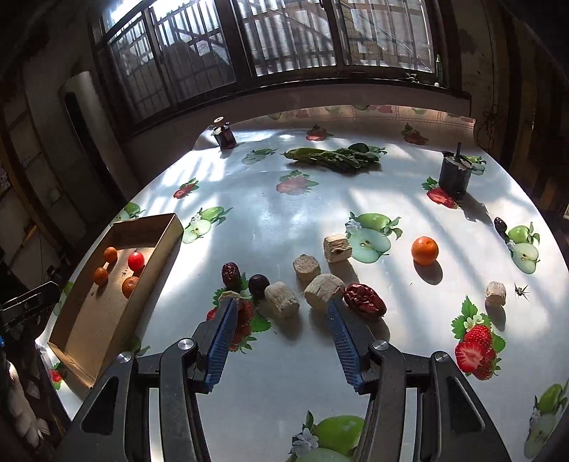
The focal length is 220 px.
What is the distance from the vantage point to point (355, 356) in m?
0.071

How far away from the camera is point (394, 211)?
28.4 cm

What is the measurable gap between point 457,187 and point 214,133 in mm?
662

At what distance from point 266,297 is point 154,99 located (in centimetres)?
214.2

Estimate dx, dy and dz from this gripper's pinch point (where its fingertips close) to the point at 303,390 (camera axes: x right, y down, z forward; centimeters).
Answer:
(1.8, 8.8, 2.9)

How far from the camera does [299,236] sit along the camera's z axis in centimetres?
28.6

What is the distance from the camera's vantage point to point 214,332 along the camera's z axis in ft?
0.275

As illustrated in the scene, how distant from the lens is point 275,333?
20.2cm

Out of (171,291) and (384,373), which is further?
(171,291)

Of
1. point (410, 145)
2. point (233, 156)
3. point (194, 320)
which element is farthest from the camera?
point (233, 156)

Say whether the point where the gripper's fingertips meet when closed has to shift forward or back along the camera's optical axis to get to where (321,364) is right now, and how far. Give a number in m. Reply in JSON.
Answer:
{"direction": "forward", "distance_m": 0.043}

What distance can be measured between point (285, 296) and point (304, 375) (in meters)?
0.076

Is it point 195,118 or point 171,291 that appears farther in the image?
point 195,118

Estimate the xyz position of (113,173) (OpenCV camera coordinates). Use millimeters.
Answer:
(-1450, -621, 1399)

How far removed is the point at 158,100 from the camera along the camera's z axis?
4.584 ft

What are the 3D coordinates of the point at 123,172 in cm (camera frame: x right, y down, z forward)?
(-142.0, -65.5, 151.3)

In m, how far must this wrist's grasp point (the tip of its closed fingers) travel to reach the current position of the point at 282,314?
0.075

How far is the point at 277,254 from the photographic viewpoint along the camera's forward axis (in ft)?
0.893

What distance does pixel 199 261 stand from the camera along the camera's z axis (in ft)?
0.963

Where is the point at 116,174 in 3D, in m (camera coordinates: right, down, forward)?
(-1.440, -0.619, 1.431)

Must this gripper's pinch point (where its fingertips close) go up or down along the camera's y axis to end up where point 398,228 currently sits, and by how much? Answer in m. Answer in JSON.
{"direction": "up", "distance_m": 0.059}

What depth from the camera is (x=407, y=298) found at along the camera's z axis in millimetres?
194

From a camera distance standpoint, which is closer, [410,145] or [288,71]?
[410,145]

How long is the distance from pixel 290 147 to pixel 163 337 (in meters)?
0.490

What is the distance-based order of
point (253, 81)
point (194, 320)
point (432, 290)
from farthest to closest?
point (253, 81), point (194, 320), point (432, 290)

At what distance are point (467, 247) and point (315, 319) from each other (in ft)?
0.730
